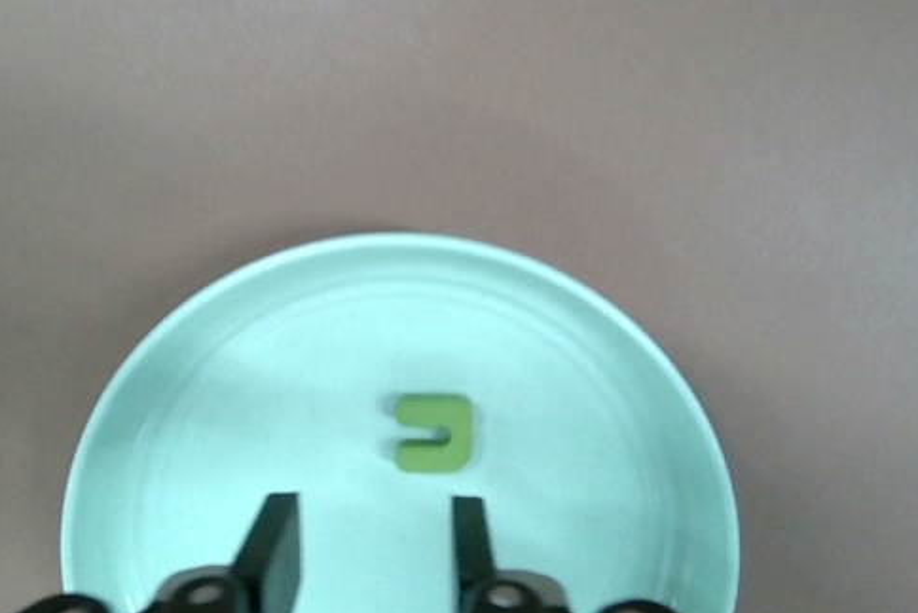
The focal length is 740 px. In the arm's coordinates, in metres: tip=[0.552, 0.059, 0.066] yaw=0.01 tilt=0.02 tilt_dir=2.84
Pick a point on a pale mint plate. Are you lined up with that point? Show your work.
Pale mint plate: at (266, 386)
Going straight down, the gripper lands at: (393, 441)
Offset right in the picture ≈ -0.039 m
Offset up in the picture ≈ 0.018 m
Picture right, in the arm's axes = (cos(yaw), sin(yaw)) = (cos(0.01), sin(0.01)) = (1.000, 0.010)
Picture up, in the arm's axes = (-sin(yaw), cos(yaw)) = (-0.010, 1.000)
Move = offset right × picture right + offset up × picture up = -0.039 × (1.000, 0.010) + 0.018 × (-0.010, 1.000) = (-0.039, 0.018) m
Goal = tip + move = (0.552, 0.059) + (-0.039, 0.018) = (0.513, 0.077) m
Distance to move = √((-0.039)² + 0.018²) = 0.043 m
Lined up (within 0.02 m)? 0.043 ≥ 0.02, so no
